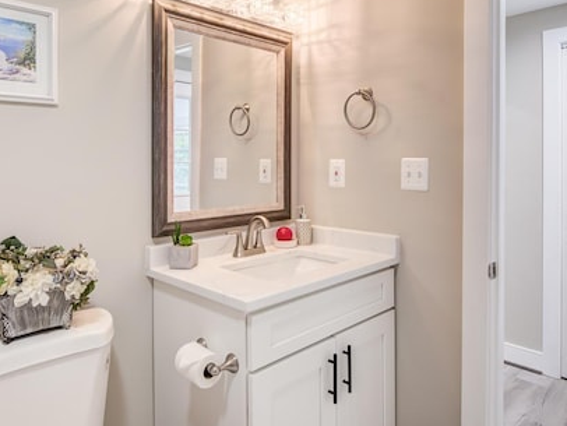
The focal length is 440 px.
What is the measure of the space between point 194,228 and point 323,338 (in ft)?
2.15

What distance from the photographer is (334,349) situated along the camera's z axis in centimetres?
161

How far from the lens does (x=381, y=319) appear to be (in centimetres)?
184

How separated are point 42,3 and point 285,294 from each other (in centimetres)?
120

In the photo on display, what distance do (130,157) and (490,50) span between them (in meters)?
1.35

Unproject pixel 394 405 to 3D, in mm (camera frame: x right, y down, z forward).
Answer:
(463, 792, 1933)

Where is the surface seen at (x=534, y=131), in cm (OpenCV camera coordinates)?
(160, -52, 278)

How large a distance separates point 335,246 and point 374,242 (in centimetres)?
22

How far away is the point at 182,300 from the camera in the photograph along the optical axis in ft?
5.18

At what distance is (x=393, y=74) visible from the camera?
181 centimetres

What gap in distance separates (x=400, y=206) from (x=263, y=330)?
0.82 m

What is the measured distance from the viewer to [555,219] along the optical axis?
9.04ft

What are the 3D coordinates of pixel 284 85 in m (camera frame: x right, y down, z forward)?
(0.00, -0.62, 2.09)

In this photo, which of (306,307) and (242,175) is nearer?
(306,307)

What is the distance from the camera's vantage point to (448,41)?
5.35 ft

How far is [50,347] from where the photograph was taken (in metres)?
1.26

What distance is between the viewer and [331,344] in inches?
63.1

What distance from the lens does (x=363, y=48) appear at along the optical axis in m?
1.90

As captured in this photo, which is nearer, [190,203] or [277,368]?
[277,368]

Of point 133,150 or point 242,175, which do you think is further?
point 242,175

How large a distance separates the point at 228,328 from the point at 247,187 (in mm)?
771
